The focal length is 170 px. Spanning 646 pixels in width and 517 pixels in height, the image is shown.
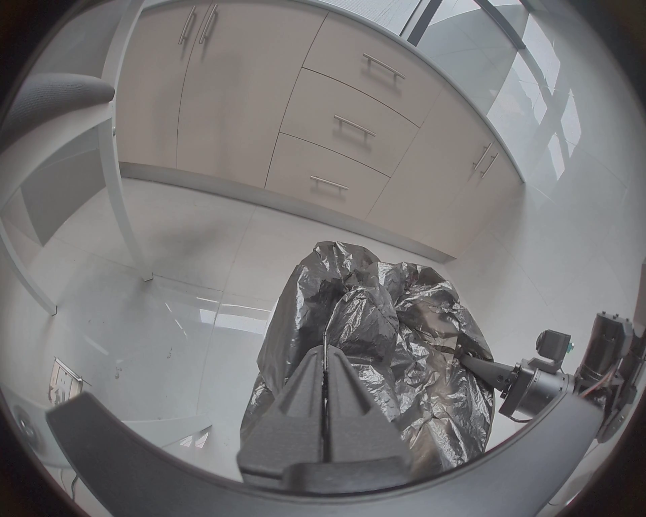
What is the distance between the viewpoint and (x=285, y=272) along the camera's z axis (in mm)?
547

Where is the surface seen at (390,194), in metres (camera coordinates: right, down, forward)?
(0.286, -0.274, 0.688)

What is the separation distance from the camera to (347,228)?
0.862 metres

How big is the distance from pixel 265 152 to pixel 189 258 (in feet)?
1.405

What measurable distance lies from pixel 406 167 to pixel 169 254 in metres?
0.873

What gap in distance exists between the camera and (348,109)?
45.4cm

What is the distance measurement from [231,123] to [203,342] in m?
0.646

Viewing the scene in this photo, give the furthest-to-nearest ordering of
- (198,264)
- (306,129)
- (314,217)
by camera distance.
(314,217) → (306,129) → (198,264)

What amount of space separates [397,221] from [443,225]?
0.292m

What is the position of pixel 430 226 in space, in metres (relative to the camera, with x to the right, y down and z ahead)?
(0.565, -0.172, 0.819)

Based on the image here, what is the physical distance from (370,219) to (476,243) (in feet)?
2.581

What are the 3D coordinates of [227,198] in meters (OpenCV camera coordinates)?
(-0.422, -0.272, 0.691)

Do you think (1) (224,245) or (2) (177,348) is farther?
(1) (224,245)

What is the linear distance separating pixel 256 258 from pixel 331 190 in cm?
38.5

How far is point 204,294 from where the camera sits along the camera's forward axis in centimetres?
38.8

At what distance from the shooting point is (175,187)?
0.603 metres

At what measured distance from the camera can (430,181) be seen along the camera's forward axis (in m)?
0.643

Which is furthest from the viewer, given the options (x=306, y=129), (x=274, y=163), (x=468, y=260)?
(x=468, y=260)

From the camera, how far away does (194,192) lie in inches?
24.84

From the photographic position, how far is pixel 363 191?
673mm

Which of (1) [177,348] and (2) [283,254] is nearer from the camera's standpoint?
(1) [177,348]

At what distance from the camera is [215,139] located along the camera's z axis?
1.553ft

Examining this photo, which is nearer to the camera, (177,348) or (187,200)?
(177,348)
